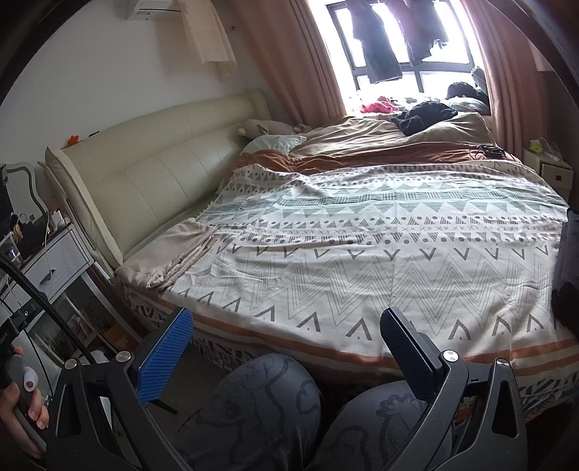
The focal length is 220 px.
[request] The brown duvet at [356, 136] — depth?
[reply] Approx. 1.374 metres
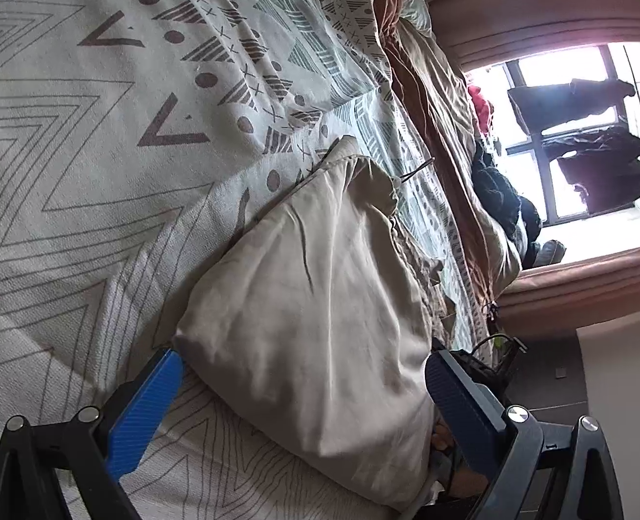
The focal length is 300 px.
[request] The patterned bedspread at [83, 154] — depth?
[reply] Approx. 0.094 metres
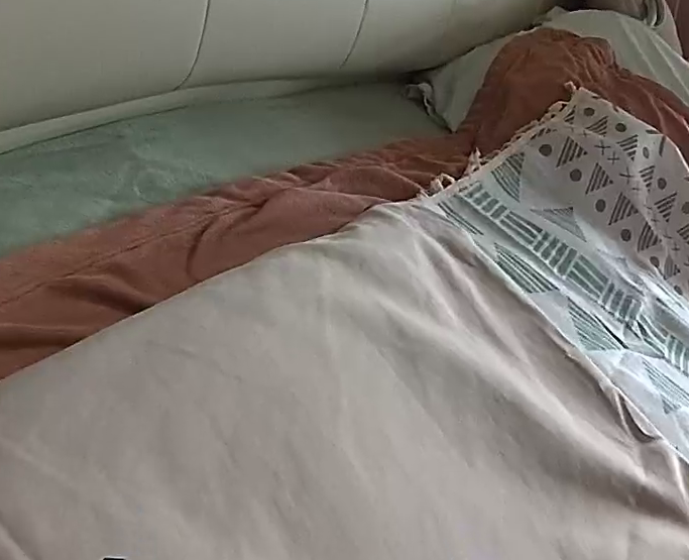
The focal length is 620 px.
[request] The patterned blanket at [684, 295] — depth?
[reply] Approx. 0.652 metres
